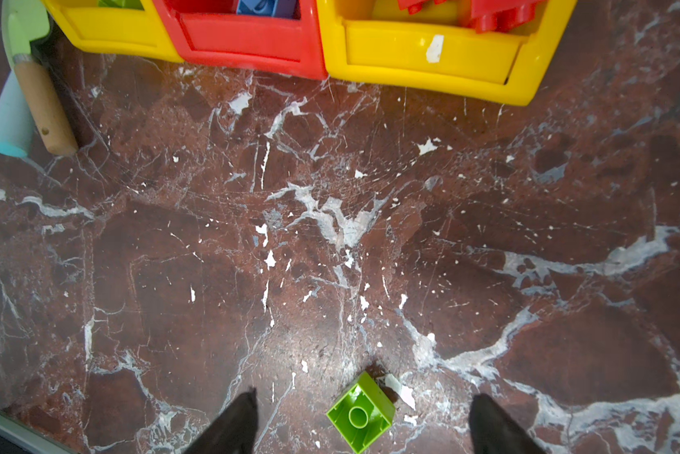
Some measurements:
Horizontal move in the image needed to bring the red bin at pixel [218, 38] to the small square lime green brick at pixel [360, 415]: right.
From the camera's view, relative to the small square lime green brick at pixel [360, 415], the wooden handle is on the left.
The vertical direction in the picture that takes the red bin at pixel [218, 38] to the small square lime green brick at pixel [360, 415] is down.
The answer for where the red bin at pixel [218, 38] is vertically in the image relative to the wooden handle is up.
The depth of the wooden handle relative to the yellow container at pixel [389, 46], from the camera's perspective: farther.
